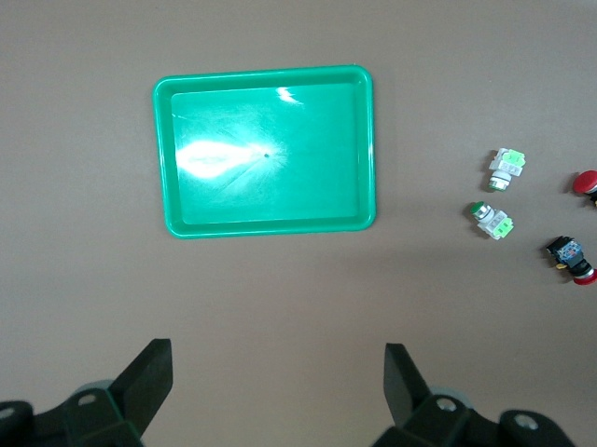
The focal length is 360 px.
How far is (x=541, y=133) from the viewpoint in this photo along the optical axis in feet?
1.89

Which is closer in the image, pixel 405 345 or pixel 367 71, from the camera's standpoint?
pixel 367 71

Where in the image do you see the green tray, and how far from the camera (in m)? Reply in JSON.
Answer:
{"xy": [308, 178], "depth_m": 0.589}

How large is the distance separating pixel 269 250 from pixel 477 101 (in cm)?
41.2

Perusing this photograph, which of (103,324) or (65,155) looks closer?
(65,155)

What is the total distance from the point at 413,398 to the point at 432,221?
1.710ft

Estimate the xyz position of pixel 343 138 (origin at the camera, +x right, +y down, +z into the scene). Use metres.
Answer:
(0.068, -0.143, 0.579)

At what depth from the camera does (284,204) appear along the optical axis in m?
0.60

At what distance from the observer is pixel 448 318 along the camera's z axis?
621mm

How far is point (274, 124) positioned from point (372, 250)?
0.861 feet

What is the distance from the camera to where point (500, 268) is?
0.61 metres

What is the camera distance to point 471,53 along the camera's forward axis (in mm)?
560

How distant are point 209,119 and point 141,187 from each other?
16.0 centimetres

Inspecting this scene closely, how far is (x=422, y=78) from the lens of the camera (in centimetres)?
56.6

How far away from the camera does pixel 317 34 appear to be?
559mm

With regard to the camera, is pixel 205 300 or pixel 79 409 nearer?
pixel 79 409

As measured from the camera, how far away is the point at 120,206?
0.60 m

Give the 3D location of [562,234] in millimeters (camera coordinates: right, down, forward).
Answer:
(437, 11, 599)
